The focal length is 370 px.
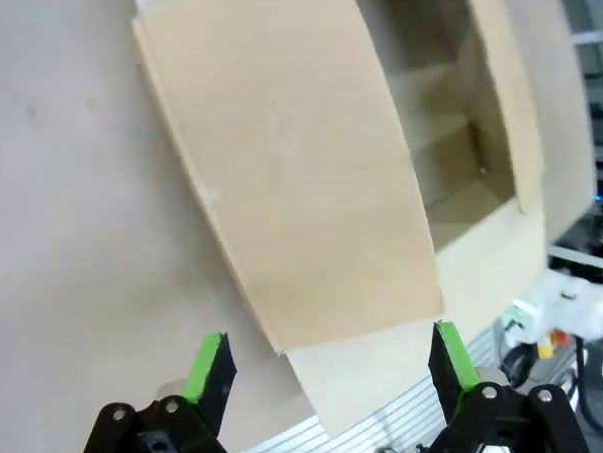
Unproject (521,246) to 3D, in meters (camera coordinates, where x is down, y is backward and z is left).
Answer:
(0.023, -0.360, -0.246)

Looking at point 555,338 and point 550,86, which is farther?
point 555,338

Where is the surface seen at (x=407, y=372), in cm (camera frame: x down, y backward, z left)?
(14.3, -33.1, -10.3)

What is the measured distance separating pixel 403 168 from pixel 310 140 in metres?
0.053

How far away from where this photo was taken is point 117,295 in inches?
11.91

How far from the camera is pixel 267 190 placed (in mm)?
210

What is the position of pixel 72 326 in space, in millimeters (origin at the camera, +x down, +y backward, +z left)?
(94, -289, 215)

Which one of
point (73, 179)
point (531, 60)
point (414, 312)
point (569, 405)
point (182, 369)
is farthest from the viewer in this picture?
point (531, 60)

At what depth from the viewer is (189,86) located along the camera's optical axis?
0.193 metres

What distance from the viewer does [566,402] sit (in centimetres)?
7.5

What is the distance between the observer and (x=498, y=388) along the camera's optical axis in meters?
0.088

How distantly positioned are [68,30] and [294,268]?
0.280 m

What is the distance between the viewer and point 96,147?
0.274 meters

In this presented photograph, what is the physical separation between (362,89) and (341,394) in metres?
0.253

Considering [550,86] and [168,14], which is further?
[550,86]

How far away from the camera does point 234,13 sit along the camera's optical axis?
17.5cm

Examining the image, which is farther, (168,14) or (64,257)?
(64,257)

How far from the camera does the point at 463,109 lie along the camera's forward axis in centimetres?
41.2

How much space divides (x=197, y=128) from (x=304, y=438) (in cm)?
58.2

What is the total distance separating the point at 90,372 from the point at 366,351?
267 millimetres

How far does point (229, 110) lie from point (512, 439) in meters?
0.198

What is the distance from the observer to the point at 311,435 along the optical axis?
1.931 ft

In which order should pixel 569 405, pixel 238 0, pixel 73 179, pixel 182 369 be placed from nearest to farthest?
pixel 569 405 → pixel 238 0 → pixel 73 179 → pixel 182 369
